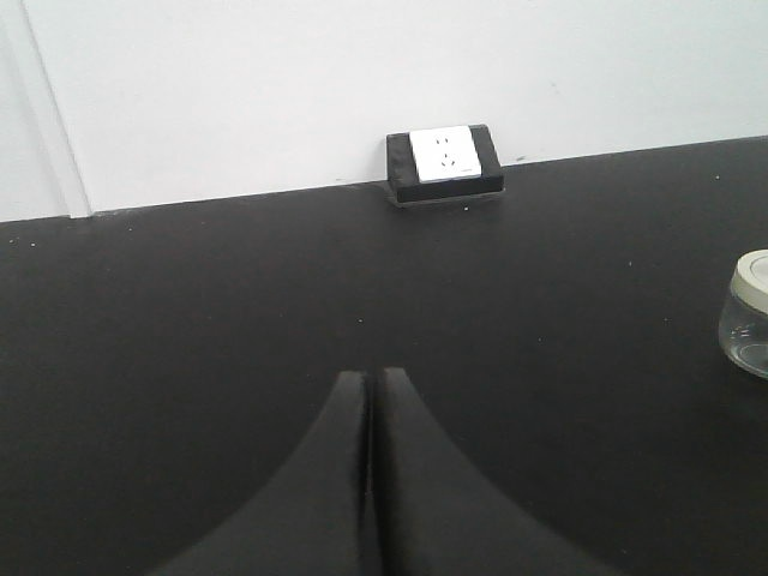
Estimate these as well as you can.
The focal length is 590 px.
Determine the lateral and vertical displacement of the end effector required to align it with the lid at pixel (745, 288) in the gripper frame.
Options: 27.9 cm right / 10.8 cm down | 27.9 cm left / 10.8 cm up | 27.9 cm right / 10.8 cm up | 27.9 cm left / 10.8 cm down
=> 27.9 cm right / 10.8 cm down
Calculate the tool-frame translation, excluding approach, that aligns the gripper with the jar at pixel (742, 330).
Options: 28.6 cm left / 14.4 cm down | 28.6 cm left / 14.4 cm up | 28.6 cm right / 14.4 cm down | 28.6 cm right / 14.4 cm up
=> 28.6 cm right / 14.4 cm down
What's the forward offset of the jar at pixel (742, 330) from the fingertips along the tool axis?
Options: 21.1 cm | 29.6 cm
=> 29.6 cm
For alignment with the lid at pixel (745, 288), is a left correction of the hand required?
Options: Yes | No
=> No
